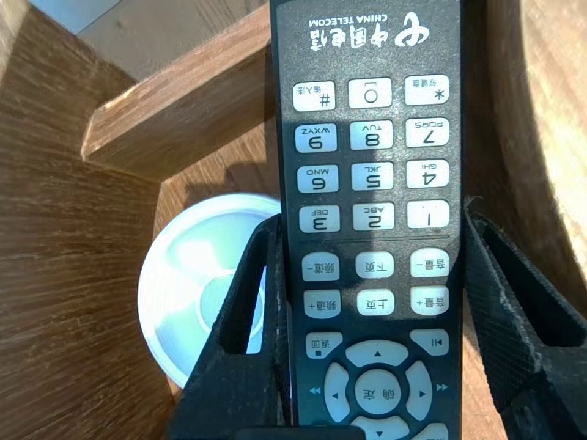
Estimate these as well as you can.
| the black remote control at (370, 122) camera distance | 9.3 centimeters |
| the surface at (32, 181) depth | 12.9 centimeters |
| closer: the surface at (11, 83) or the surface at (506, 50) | The surface at (506, 50) |
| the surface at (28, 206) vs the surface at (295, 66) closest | The surface at (295, 66) |
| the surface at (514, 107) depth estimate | 9.0 centimeters |
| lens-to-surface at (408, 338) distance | 9.8 centimeters |
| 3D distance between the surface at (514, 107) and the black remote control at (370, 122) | 3.4 centimeters |
